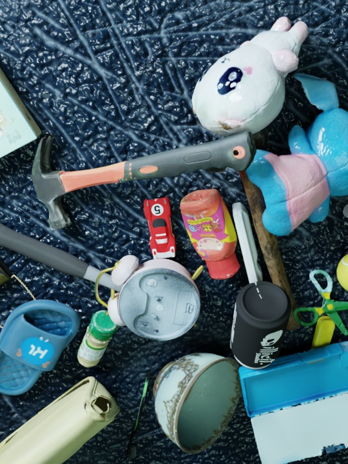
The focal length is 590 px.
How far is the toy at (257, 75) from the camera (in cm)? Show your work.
Opposite edges: (204, 128), (307, 25)
Actual span across the line of sight ≈ 18.6 cm
Span in the image = √((307 - 204)² + (128 - 25)²) = 146 px
Depth = focal length × actual span / span in the image = 590 × 18.6 / 146 = 75.2 cm
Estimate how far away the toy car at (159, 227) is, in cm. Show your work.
Opposite edges: (155, 198), (164, 258)
Actual span across the line of sight ≈ 9.0 cm
Span in the image = √((164 - 155)² + (258 - 198)²) = 61 px
Depth = focal length × actual span / span in the image = 590 × 9.0 / 61 = 87.0 cm
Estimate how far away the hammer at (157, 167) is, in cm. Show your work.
Opposite edges: (38, 198), (247, 131)
Actual span across the line of sight ≈ 29.2 cm
Span in the image = √((247 - 38)² + (198 - 131)²) = 219 px
Depth = focal length × actual span / span in the image = 590 × 29.2 / 219 = 78.7 cm
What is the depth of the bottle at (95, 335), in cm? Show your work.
Opposite edges: (108, 313), (81, 364)
Actual span across the line of sight ≈ 9.1 cm
Span in the image = √((108 - 81)² + (364 - 313)²) = 58 px
Depth = focal length × actual span / span in the image = 590 × 9.1 / 58 = 92.6 cm
